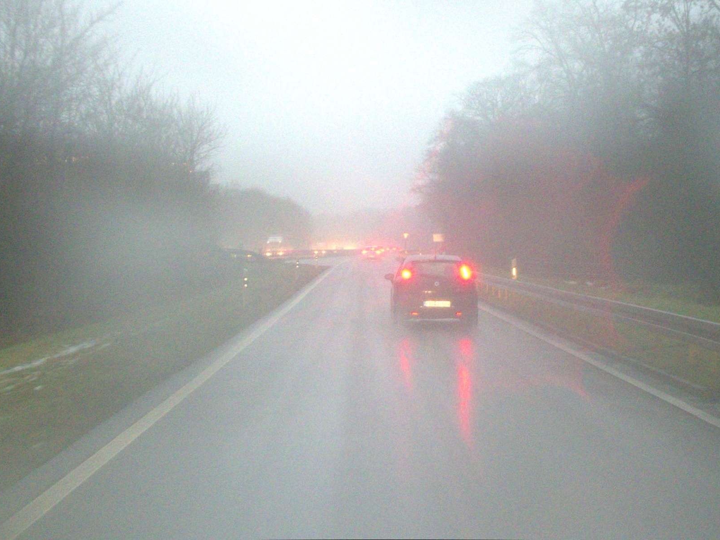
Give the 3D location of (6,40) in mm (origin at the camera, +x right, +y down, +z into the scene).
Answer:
(-8458, -5454, 36928)

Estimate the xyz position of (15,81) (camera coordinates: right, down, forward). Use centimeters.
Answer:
(-818, -446, 3677)

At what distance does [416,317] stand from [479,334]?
122 cm

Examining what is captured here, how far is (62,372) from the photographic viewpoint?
62.4 feet

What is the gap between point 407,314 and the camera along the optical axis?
2915 cm

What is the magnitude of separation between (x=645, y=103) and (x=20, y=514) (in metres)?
59.7

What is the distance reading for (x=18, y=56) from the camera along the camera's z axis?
3640cm

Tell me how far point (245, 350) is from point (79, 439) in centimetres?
1084

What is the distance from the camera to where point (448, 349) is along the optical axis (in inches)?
1147

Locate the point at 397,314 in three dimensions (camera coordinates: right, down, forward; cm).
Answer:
(71, 84, 2917)

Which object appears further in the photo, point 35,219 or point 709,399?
point 35,219

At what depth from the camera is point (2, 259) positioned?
33.0 meters

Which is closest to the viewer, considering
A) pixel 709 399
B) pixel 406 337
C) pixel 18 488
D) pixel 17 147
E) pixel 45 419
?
pixel 18 488

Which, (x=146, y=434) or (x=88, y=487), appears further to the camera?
(x=146, y=434)

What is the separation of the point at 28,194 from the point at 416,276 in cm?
1293

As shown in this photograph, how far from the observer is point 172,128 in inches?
2089

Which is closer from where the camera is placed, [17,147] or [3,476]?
[3,476]

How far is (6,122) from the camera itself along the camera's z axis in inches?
1467

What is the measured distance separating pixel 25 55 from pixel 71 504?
29.2m

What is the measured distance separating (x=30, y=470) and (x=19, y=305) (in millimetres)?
22150

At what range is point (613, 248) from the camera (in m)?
79.4

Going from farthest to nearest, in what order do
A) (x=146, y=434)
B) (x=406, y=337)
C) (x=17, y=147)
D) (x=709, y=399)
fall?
(x=17, y=147) > (x=406, y=337) > (x=709, y=399) > (x=146, y=434)

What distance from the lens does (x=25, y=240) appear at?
107 feet
